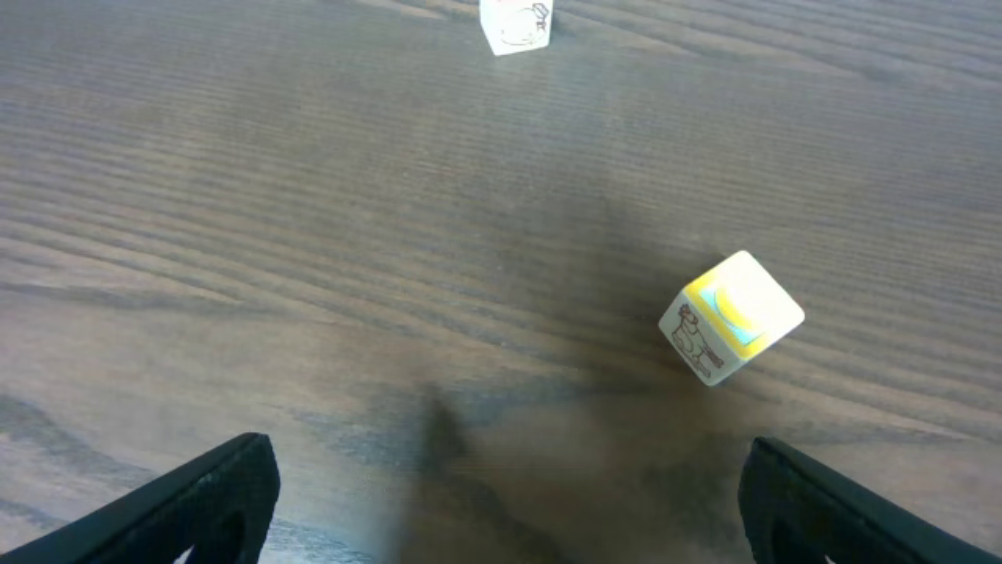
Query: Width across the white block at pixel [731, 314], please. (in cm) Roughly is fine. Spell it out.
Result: Four centimetres
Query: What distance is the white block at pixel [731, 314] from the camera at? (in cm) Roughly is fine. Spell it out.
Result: Sixteen centimetres
